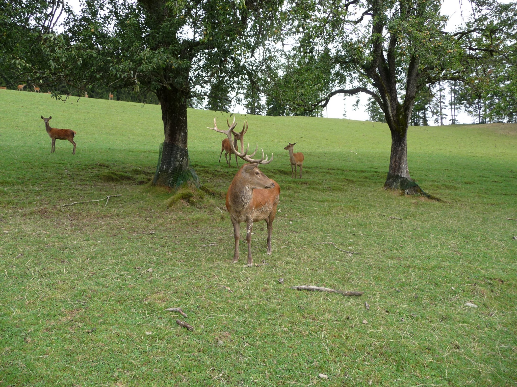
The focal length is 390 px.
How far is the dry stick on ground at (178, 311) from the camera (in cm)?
471.5
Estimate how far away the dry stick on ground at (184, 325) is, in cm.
440.2
